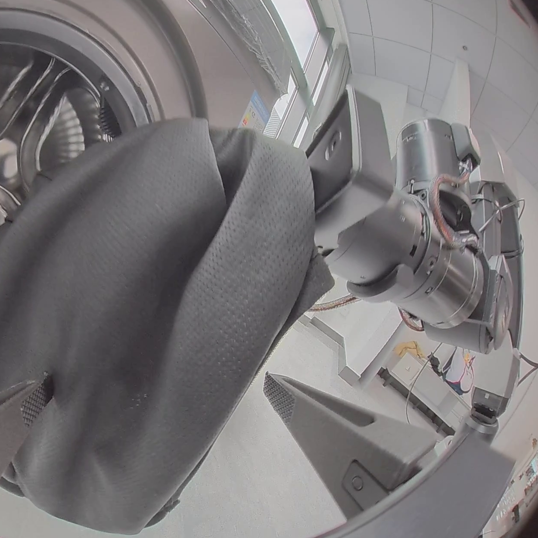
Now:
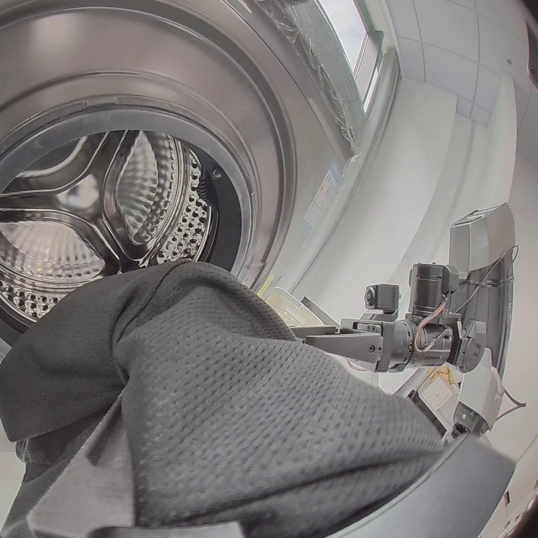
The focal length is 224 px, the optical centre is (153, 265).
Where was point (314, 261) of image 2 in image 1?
hidden
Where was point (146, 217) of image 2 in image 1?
hidden
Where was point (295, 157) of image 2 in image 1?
[198, 73]
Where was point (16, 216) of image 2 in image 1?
out of view
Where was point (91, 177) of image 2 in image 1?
[10, 143]
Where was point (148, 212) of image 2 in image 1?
hidden
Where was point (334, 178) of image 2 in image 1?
[260, 114]
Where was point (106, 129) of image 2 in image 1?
out of view
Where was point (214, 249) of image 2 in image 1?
hidden
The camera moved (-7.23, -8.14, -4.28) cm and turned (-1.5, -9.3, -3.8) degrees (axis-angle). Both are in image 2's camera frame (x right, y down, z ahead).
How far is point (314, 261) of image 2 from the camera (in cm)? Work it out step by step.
In image 1: hidden, so can't triangulate
Depth by eye ≈ 184.4 cm
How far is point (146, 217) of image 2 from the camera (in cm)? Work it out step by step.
In image 1: hidden, so can't triangulate
Depth by eye ≈ 54.1 cm
